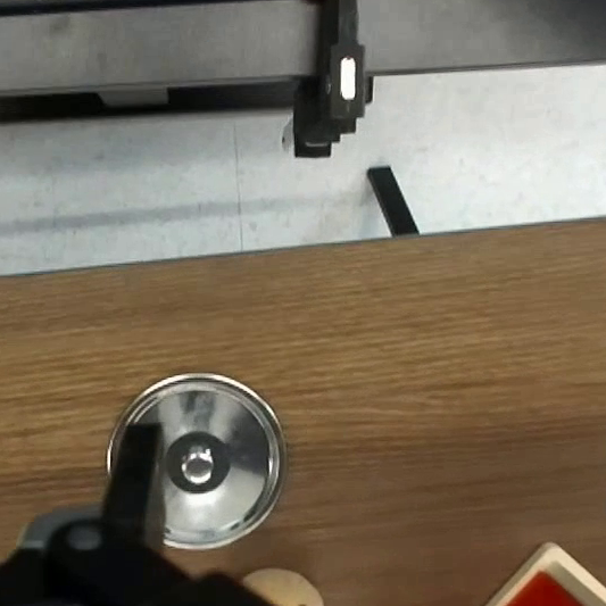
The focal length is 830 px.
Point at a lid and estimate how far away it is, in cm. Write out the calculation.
Location: (220, 479)
Edge pixels: (150, 388), (256, 526)
Size in the image = sqrt((256 - 150)**2 + (526 - 388)**2) = 174 px
Actual size ~ 9.8 cm
Distance from the camera = focal length * actual size / size in the image = 830 * 9.8 / 174 = 46.7 cm
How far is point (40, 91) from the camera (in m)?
0.42
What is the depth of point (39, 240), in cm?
112.4
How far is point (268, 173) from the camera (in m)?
1.13
